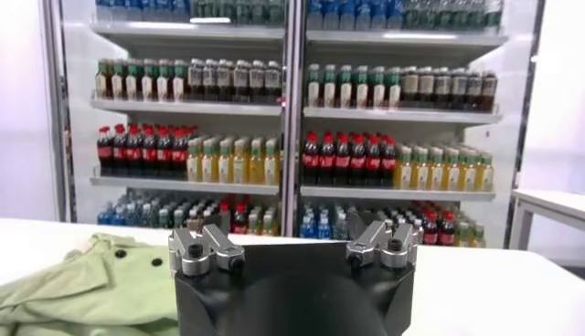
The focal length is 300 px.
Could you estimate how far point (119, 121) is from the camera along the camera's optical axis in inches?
61.25

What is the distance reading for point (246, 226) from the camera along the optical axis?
139.8 cm

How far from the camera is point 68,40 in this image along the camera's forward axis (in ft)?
4.123

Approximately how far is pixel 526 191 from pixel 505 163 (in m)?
0.235

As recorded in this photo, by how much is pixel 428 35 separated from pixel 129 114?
1572mm

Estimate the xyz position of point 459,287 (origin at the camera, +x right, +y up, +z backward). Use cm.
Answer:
(23.3, -16.5, -42.9)

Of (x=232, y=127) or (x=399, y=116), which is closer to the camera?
(x=399, y=116)

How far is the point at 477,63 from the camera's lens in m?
1.590

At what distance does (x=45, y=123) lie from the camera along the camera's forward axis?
79.38 inches

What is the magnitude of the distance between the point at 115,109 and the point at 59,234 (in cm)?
100.1

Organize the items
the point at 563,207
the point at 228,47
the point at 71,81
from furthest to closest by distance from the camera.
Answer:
1. the point at 228,47
2. the point at 71,81
3. the point at 563,207

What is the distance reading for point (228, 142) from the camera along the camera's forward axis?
138.3 cm

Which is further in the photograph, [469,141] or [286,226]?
[469,141]

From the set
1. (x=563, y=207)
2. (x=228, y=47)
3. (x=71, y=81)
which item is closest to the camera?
(x=563, y=207)

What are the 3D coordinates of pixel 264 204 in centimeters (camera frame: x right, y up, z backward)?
(-16.4, -17.0, -158.8)

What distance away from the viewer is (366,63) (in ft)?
5.139

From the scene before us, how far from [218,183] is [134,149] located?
0.413 m

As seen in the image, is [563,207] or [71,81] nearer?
[563,207]

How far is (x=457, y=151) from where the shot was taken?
134.8 cm

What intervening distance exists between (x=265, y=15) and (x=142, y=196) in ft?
3.640

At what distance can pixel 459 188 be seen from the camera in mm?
1353

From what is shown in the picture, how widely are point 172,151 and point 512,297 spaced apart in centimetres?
132.0

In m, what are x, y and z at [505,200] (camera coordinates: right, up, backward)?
(0.932, -0.128, -1.335)
